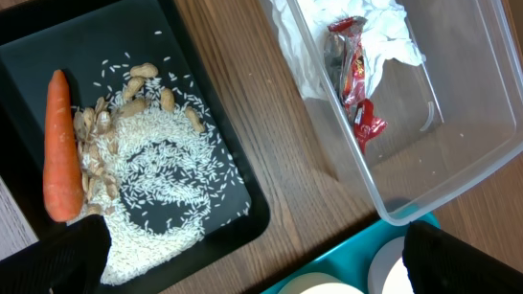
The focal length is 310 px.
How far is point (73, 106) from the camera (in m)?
0.288
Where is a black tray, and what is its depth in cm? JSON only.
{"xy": [0, 110], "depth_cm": 27.7}
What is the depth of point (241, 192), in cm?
33.4
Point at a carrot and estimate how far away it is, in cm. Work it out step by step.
Location: (63, 193)
Edges: (63, 74), (63, 221)
Span in the image = 221 − 74 = 147 px
Actual span ≈ 13.2 cm
Distance from the camera = focal length × actual span ÷ span in the image = 310 × 13.2 ÷ 147 = 27.8 cm
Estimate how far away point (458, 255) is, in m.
0.072
